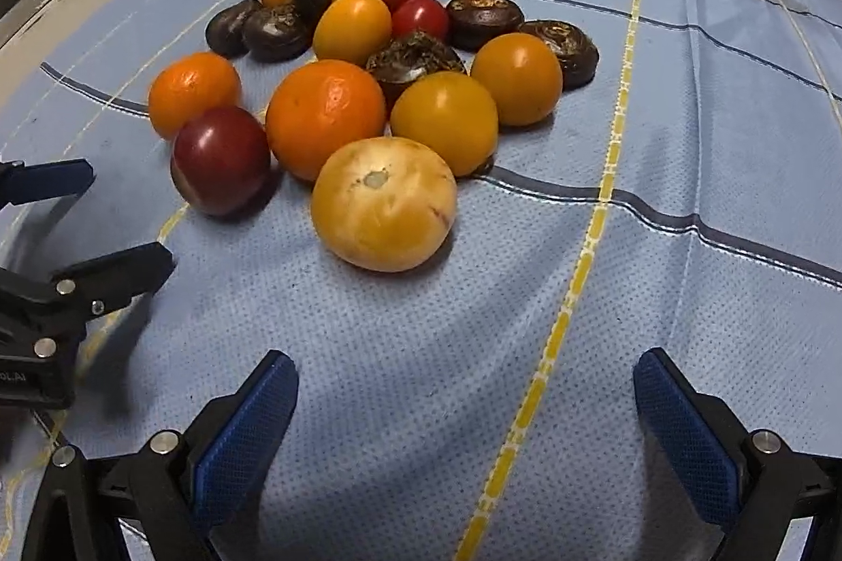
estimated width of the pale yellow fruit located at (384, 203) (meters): 0.042
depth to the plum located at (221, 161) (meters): 0.121
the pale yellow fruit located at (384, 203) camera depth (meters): 0.110
